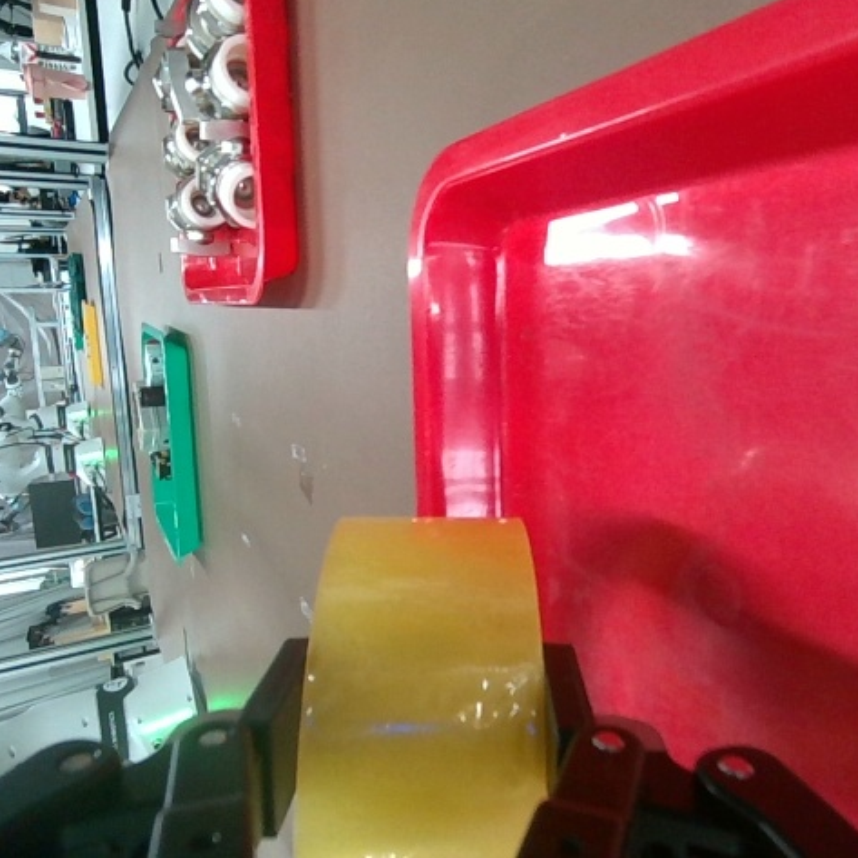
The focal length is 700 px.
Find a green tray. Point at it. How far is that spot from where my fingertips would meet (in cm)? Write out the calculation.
Where the fingertips would meet: at (433, 681), depth ≈ 16.4 cm
Green tray: at (178, 399), depth ≈ 94.5 cm
Ahead = object depth − fingertip depth = 94.5 − 16.4 = 78.1 cm
Right of the fingertips ≈ -39.6 cm
Down from the fingertips ≈ -9.4 cm
Total distance = √(ahead² + right² + down²) = √(78.1² + (-39.6)² + (-9.4)²) = 88.1 cm
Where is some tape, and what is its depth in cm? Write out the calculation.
Position in the image: (425, 721)
Edges: (305, 688), (543, 688)
Size in pixels = 543 − 305 = 238 px
Actual size ≈ 4.5 cm
Distance from the camera = focal length × actual size / size in pixels = 700 × 4.5 / 238 = 13.2 cm
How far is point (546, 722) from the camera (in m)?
0.132
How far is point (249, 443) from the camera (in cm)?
67.7
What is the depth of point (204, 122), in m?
0.482
